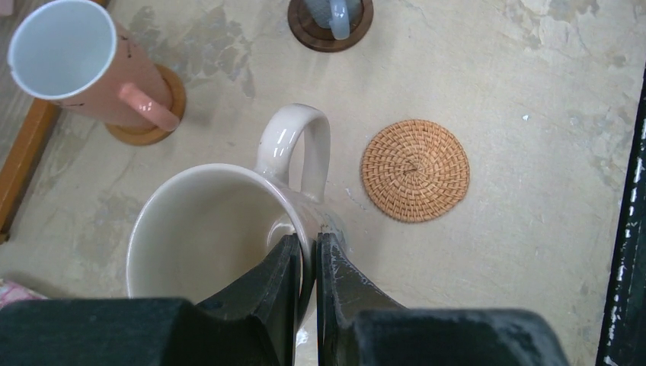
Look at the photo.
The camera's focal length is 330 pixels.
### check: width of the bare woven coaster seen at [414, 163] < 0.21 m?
yes

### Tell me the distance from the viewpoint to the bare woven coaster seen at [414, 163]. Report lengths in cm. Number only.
30.7

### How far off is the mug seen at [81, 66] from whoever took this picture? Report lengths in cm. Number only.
27.7

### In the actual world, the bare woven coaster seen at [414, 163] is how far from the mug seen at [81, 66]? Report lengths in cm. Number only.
30.4

